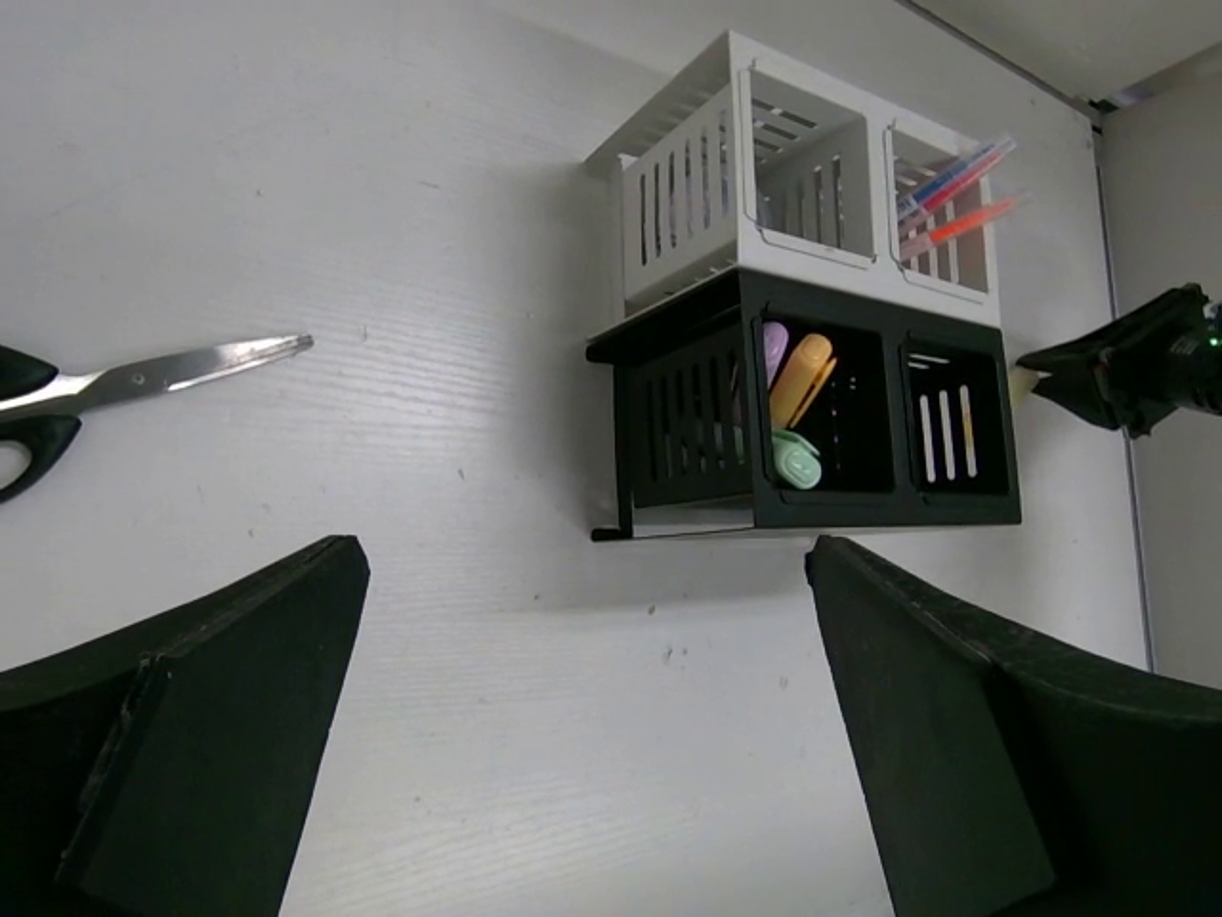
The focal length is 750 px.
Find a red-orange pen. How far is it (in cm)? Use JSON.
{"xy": [923, 243], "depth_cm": 40.9}
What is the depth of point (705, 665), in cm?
43.2
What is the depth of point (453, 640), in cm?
35.6
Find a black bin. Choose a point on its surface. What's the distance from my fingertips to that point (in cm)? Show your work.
Where the fingertips would meet: at (587, 550), depth ≈ 14.9 cm
Black bin: at (909, 428), depth ≈ 34.8 cm
Ahead = object depth − fingertip depth = 34.8 − 14.9 = 19.9 cm
Right of the fingertips ≈ 14.3 cm
Down from the fingertips ≈ -3.5 cm
Straight-line distance = √(ahead² + right² + down²) = √(19.9² + 14.3² + (-3.5)²) = 24.8 cm
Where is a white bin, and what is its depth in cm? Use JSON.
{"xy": [804, 161], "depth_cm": 39.2}
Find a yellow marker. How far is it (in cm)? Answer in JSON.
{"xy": [812, 362], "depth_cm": 32.4}
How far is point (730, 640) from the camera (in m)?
0.444
